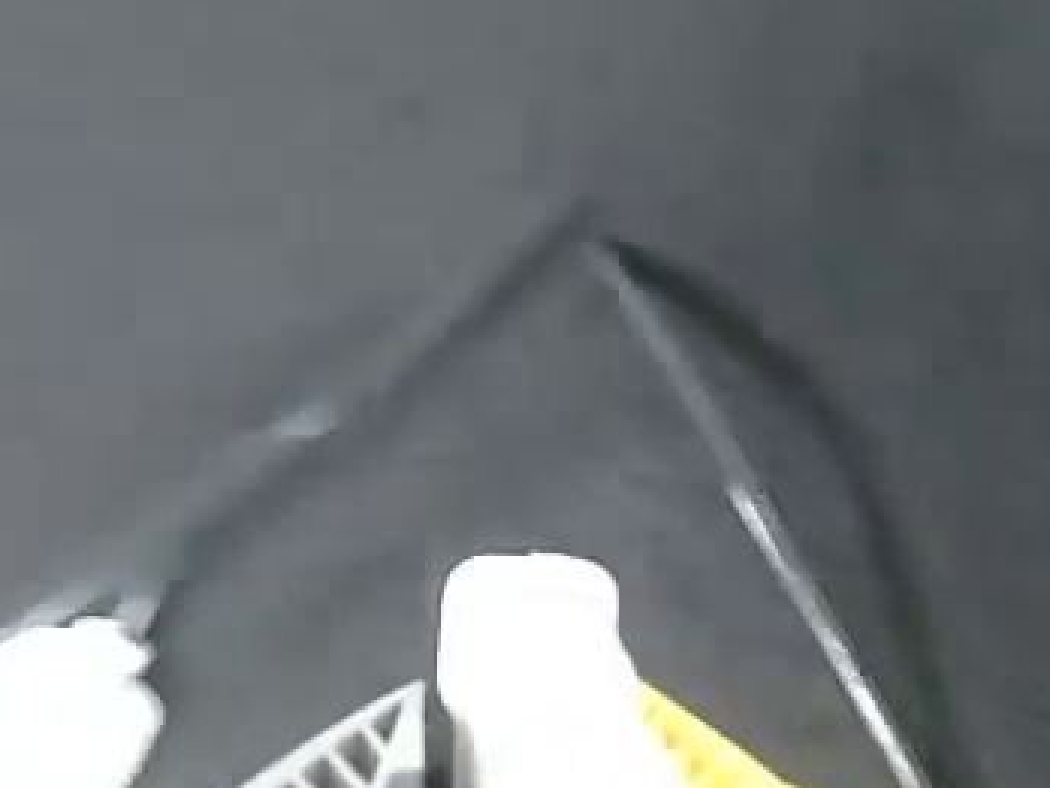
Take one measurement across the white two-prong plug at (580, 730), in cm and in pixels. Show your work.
Physical size ≈ 1.8 cm
Endpoints: (460, 748), (648, 720)
Size in pixels = sqrt((648 - 460)^2 + (748 - 720)^2) = 190 px
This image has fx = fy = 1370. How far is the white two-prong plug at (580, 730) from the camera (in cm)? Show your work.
Distance = focal length * physical size / size in pixels = 1370 * 1.8 / 190 = 13.0 cm
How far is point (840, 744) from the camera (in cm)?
22.6
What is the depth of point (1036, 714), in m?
0.21
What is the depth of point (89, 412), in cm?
29.7
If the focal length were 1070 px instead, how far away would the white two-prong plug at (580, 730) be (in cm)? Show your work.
Distance = focal length * physical size / size in pixels = 1070 * 1.8 / 190 = 10.1 cm
